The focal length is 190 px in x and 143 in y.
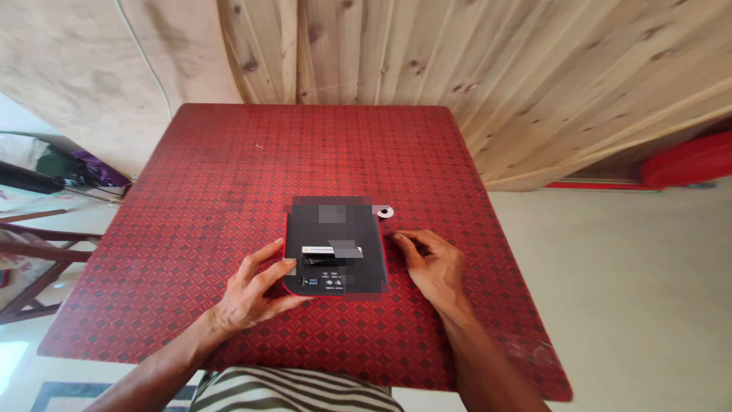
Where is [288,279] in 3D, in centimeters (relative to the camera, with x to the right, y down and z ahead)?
(-8.4, 11.0, 20.0)

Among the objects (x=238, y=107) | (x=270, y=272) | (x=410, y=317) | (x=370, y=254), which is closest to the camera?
(x=270, y=272)

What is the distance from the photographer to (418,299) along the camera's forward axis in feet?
1.122

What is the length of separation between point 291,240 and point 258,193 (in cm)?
18.4

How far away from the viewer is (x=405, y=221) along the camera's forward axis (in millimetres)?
405

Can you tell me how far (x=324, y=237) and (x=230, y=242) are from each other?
18.4cm

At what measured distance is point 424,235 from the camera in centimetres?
34.0

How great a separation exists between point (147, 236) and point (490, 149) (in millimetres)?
1275

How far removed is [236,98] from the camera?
20.05 inches

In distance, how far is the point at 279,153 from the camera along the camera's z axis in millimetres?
393

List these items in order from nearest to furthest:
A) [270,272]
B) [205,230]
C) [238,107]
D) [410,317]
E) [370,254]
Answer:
[270,272] → [370,254] → [205,230] → [410,317] → [238,107]

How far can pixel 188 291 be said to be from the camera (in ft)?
0.729

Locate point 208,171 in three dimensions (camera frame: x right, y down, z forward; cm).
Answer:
(-32.5, -10.1, 32.2)

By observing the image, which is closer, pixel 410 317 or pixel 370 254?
pixel 370 254

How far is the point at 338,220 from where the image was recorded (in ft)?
0.825

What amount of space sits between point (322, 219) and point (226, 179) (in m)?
0.259

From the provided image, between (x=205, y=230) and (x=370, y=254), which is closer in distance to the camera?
(x=370, y=254)

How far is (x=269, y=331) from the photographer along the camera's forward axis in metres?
0.243

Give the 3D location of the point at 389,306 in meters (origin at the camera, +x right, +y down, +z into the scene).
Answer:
(0.031, 0.202, 0.322)

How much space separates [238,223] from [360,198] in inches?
8.85

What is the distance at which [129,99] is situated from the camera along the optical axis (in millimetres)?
404

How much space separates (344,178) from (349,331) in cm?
34.3

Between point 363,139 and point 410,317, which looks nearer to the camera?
point 410,317
